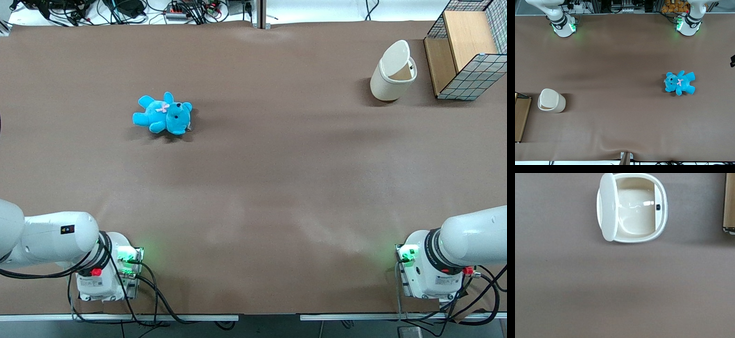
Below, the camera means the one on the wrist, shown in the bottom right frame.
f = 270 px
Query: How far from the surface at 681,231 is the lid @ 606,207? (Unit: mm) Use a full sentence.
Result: The lid @ 606,207 and the surface at 681,231 sit about 215 millimetres from each other.
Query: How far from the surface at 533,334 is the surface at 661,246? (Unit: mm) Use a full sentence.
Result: The surface at 661,246 and the surface at 533,334 sit about 392 millimetres from each other.
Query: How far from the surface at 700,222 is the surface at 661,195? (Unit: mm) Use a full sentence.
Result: The surface at 661,195 and the surface at 700,222 sit about 169 millimetres from each other.
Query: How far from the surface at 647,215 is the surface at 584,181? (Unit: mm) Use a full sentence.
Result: The surface at 584,181 and the surface at 647,215 sit about 169 millimetres from each other.
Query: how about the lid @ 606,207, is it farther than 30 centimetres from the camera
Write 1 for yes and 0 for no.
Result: 1
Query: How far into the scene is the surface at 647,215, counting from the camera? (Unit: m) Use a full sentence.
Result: Looking through the camera, the surface at 647,215 is about 0.624 metres away.
